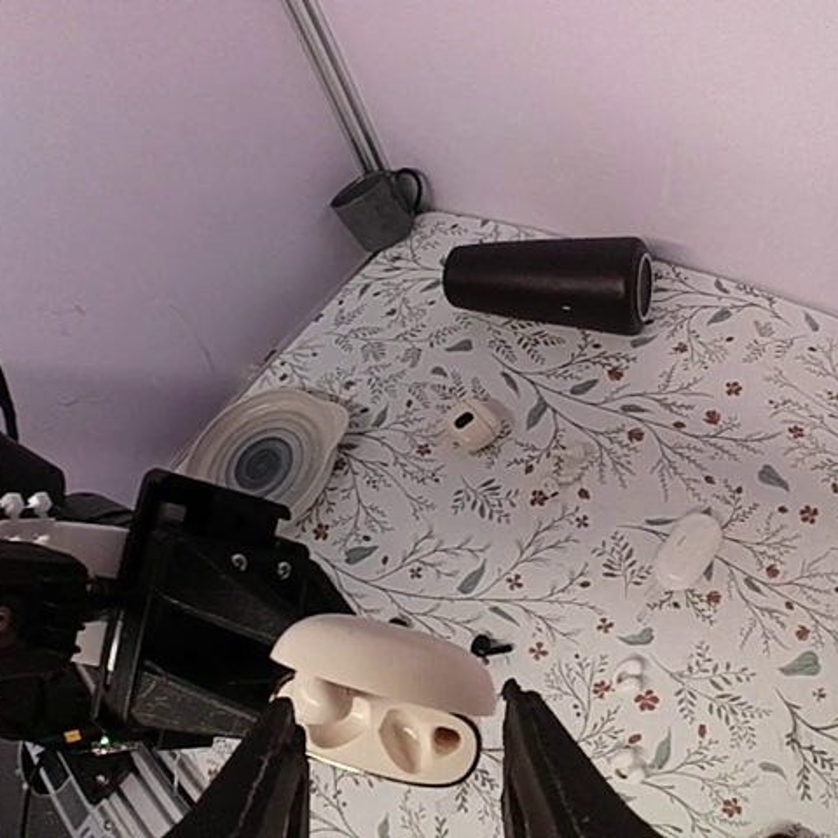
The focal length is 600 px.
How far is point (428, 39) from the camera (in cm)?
57.6
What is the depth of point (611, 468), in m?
0.492
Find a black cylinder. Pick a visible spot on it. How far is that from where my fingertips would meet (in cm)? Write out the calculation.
Where the fingertips would meet: pixel (402, 719), depth ≈ 9.3 cm
Black cylinder: pixel (585, 283), depth ≈ 53.0 cm
Ahead = object depth − fingertip depth = 53.0 − 9.3 = 43.7 cm
Right of the fingertips ≈ 17.8 cm
Down from the fingertips ≈ -17.6 cm
Total distance = √(ahead² + right² + down²) = √(43.7² + 17.8² + (-17.6)²) = 50.4 cm
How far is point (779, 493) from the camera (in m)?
0.418
